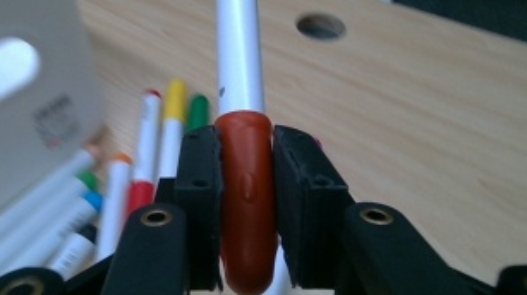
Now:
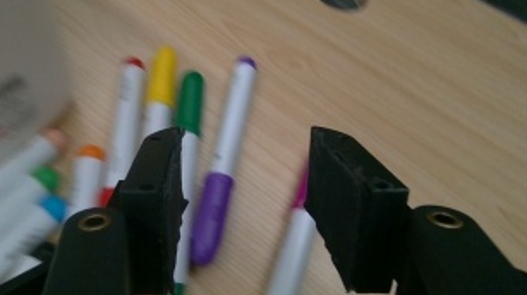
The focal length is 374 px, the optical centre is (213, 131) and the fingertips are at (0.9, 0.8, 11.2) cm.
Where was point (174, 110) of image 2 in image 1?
[185, 124]
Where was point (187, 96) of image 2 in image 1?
[195, 114]
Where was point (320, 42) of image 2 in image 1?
[305, 65]
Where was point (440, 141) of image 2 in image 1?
[419, 131]
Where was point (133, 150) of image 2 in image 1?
[154, 155]
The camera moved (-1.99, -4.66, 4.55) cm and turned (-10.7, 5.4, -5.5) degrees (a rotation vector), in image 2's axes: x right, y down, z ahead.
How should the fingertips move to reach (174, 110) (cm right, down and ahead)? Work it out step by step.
In image 1: (185, 124)
Lens distortion: small
With the camera's turn undone = (185, 124) rotated by (10.7, -5.4, 5.5) degrees = (152, 48)
Disparity in y = 48 − 110 = -62 px
Pixels from centre = 48 − 131 = -83 px
Depth = (focal length × move down − pixels from centre × move ahead) / disparity = (374 × (-4.66) − (-83) × 4.55) / (-62) = (-1742.84 − (-377.65)) / (-62) = -1365.19 / (-62) = 22.0 cm
Right of the camera = (x − centre x) × depth / focal length = (174 − 213) × 22.0 / 374 = -2.3 cm
Down from the camera = (y − centre y) × depth / focal length = (110 − 131) × 22.0 / 374 = -1.2 cm
Offset = (right, down, depth) − fingertips = (-2.3, -1.2, 22.0) − (0.9, 0.8, 11.2) = (-3.2, -2.0, 10.8) cm
Between the fingers? no
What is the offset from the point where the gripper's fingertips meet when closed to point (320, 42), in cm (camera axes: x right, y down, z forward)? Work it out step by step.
In image 1: (305, 65)
Lens distortion: small
With the camera's turn undone = (305, 65) rotated by (10.7, -5.4, 5.5) degrees = (281, 0)
Disparity in y = 0 − 42 = -42 px
Pixels from centre = 0 − 131 = -131 px
Depth = (focal length × move down − pixels from centre × move ahead) / disparity = (374 × (-4.66) − (-131) × 4.55) / (-42) = (-1742.84 − (-596.05)) / (-42) = -1146.79 / (-42) = 27.3 cm
Right of the camera = (x − centre x) × depth / focal length = (320 − 213) × 27.3 / 374 = 7.8 cm
Down from the camera = (y − centre y) × depth / focal length = (42 − 131) × 27.3 / 374 = -6.5 cm
Offset = (right, down, depth) − fingertips = (7.8, -6.5, 27.3) − (0.9, 0.8, 11.2) = (6.9, -7.3, 16.1) cm
Between the fingers? no
